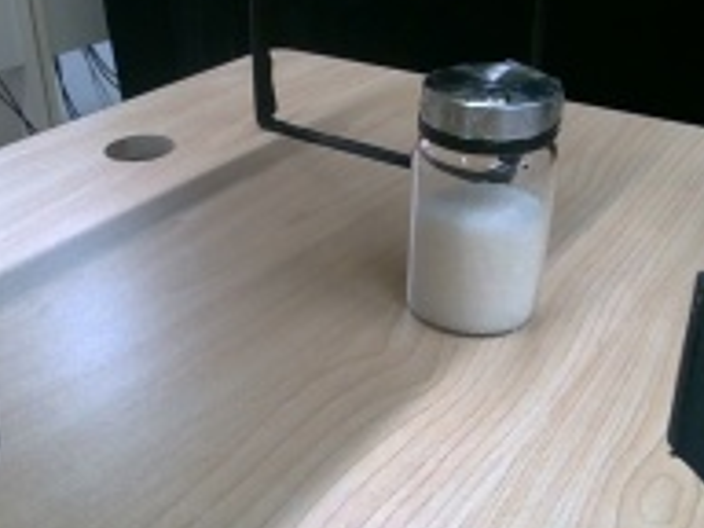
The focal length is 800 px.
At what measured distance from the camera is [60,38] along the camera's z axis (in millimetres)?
1888

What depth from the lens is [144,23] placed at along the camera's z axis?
166.5 cm

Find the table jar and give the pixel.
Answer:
(482,196)

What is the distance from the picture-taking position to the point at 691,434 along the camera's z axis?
0.102 meters

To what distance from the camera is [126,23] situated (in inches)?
65.93
